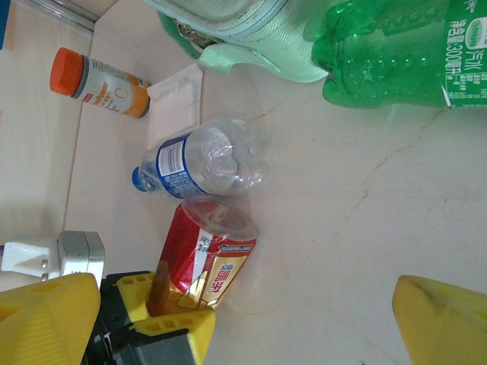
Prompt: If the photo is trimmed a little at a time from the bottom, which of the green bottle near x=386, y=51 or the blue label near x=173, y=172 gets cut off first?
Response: the blue label

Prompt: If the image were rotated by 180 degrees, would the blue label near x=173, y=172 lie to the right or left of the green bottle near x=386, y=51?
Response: right

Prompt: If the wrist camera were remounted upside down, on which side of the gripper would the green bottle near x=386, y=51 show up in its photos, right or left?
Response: left

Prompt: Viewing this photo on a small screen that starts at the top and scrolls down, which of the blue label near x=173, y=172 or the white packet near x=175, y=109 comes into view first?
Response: the white packet

